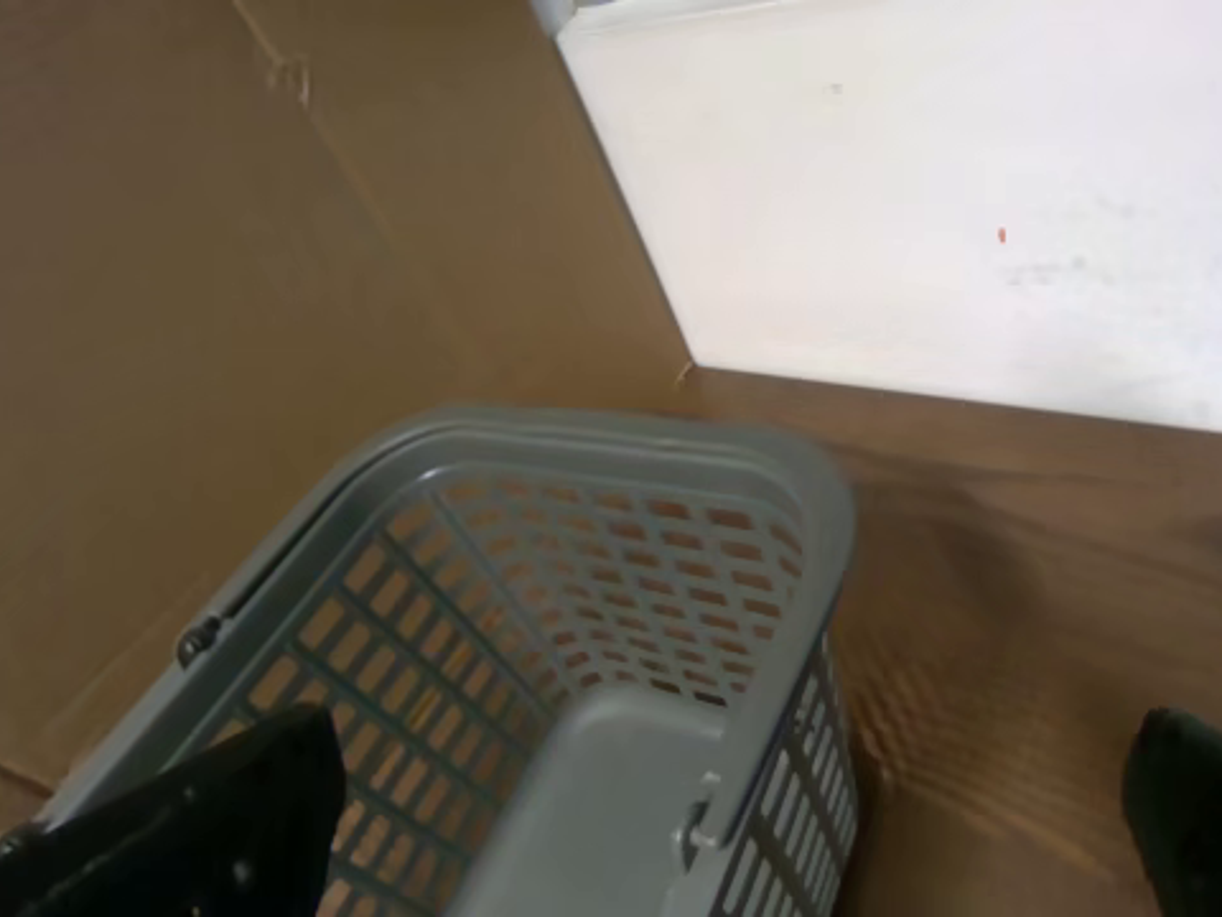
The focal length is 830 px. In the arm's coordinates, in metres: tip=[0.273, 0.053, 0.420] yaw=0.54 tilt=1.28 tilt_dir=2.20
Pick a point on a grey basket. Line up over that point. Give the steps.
Grey basket: pixel (543, 587)
Spot straight below the gripper: below the picture
Error right in the picture ≈ -0.199 m
Error up in the picture ≈ 0.277 m
Picture right, in the arm's axes = (cos(yaw), sin(yaw)) = (cos(0.54), sin(0.54)) = (0.858, 0.514)
Picture up, in the arm's axes = (-sin(yaw), cos(yaw)) = (-0.514, 0.858)
Move = error right × picture right + error up × picture up = -0.199 × (0.858, 0.514) + 0.277 × (-0.514, 0.858) = (-0.313, 0.135) m
Target = tip + move = (0.273, 0.053) + (-0.313, 0.135) = (-0.040, 0.188) m
Length of the move = √((-0.313)² + 0.135²) = 0.341 m
Lined up already (within 0.02 m)? 0.341 ≥ 0.02, so no
